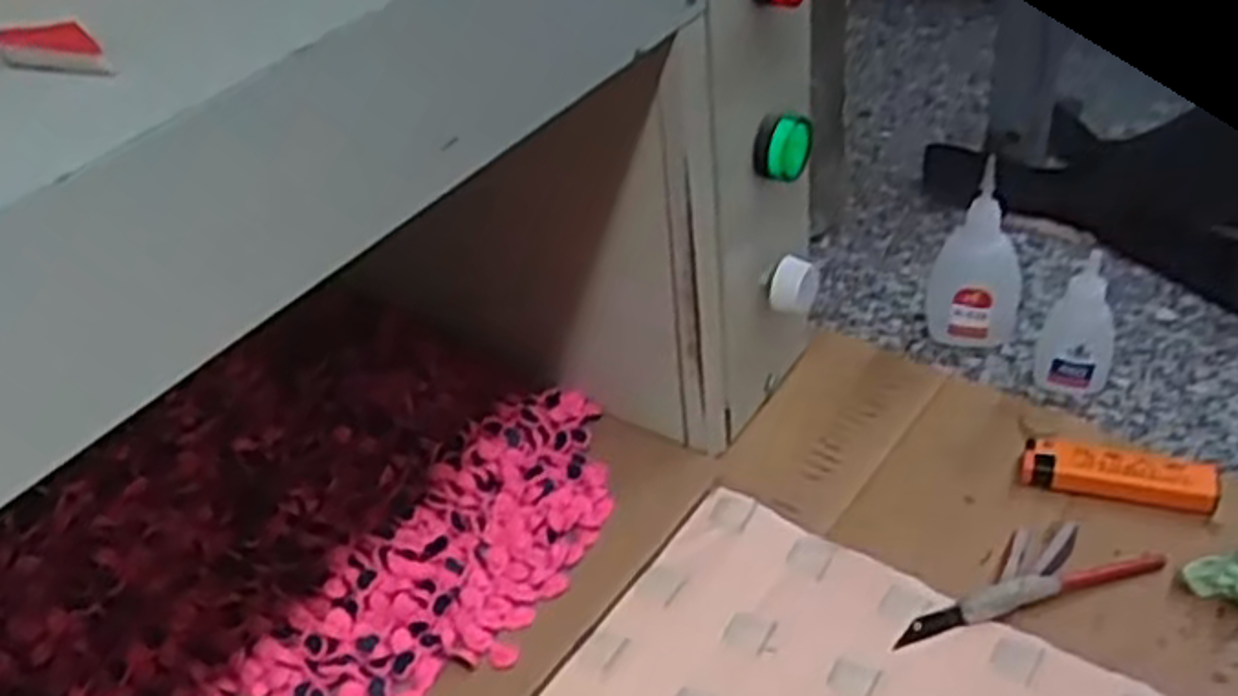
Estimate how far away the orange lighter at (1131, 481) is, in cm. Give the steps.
Edges: (1020, 458), (1220, 490)
Actual size across the line of sight ≈ 8.9 cm
Apparent size = sqrt((1220 - 1020)^2 + (490 - 458)^2) = 203 px
Focal length ≈ 1220 px
Depth = focal length * actual size / apparent size = 1220 * 8.9 / 203 = 53.5 cm
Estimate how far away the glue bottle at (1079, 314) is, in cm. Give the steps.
Edges: (1096, 249), (1064, 394)
Actual size across the line of sight ≈ 7.0 cm
Apparent size = sqrt((1096 - 1064)^2 + (394 - 249)^2) = 148 px
Depth = focal length * actual size / apparent size = 1220 * 7.0 / 148 = 57.7 cm
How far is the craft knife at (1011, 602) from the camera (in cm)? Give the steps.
Edges: (901, 635), (1164, 556)
Actual size across the line of sight ≈ 11.0 cm
Apparent size = sqrt((1164 - 901)^2 + (635 - 556)^2) = 275 px
Depth = focal length * actual size / apparent size = 1220 * 11.0 / 275 = 48.8 cm
